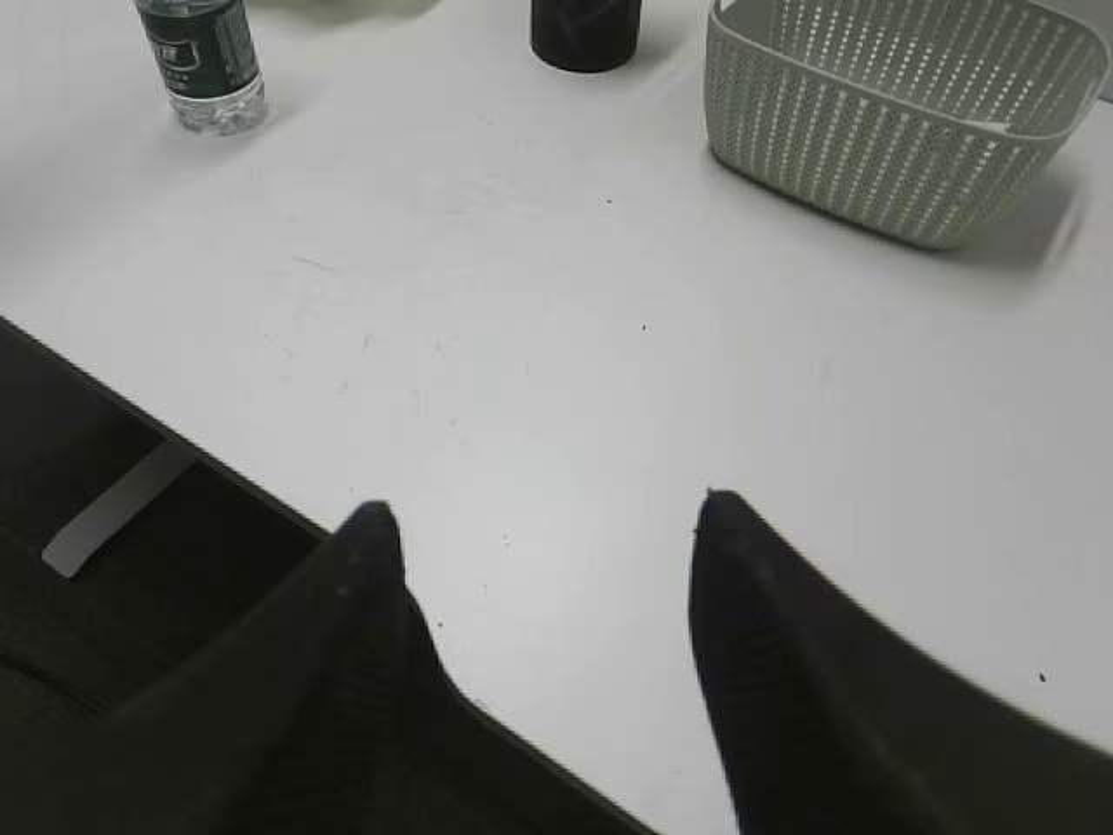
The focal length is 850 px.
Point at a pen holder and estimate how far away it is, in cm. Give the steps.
Position in the image: (585, 33)
Endpoints: (531, 36), (637, 36)
Span in pixels = 637 - 531 = 106 px
Real span: about 7.4 cm
Depth = focal length * real span / span in pixels = 850 * 7.4 / 106 = 59.3 cm
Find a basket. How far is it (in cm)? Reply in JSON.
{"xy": [886, 113], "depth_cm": 43.4}
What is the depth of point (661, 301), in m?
0.459
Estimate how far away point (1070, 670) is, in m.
0.339
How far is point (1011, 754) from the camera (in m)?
0.064
